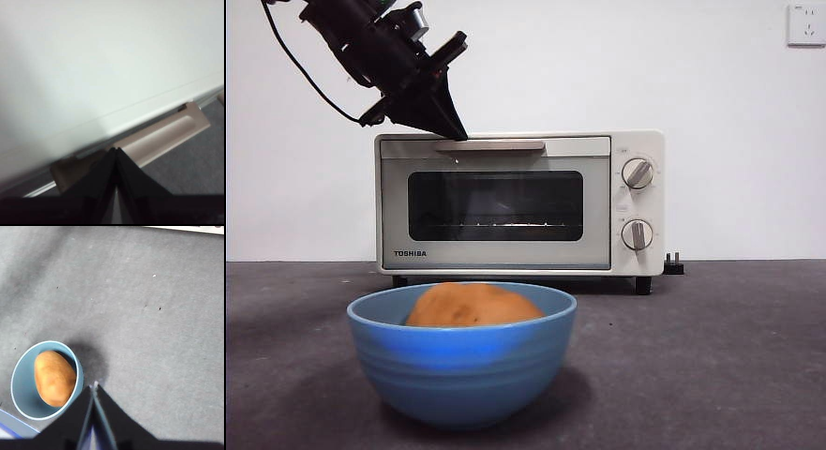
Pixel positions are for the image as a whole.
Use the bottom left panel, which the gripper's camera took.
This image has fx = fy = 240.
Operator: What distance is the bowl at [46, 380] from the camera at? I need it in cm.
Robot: 35.2 cm.
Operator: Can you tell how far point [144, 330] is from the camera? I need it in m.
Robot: 0.396 m.
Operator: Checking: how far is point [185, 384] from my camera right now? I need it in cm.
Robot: 34.6 cm.
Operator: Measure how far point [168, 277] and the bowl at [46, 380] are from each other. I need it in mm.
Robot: 256 mm.
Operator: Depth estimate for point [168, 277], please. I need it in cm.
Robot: 41.3 cm.
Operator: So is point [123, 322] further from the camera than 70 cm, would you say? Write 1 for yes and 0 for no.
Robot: 0
